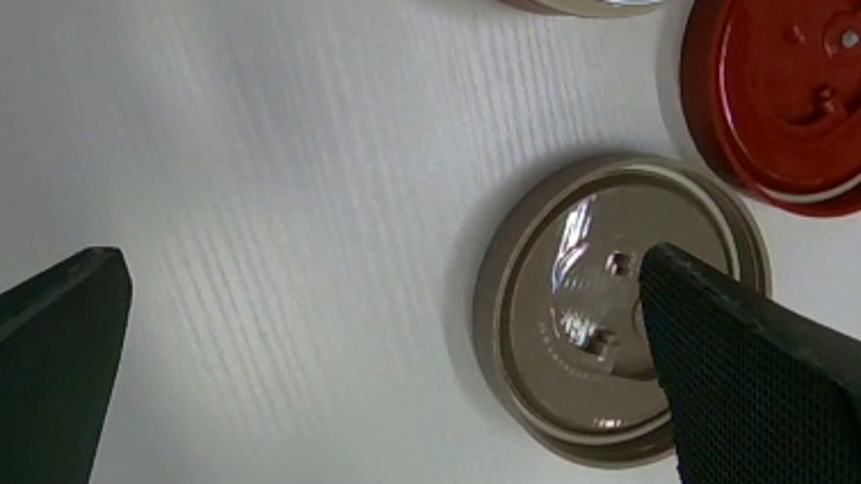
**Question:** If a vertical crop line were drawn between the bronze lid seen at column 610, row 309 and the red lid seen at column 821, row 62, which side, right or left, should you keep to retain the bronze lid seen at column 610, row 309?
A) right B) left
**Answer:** B) left

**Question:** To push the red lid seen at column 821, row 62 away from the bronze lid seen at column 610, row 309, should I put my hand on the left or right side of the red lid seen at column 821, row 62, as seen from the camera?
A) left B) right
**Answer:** A) left

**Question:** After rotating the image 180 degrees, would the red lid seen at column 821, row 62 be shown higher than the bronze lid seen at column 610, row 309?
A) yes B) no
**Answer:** B) no

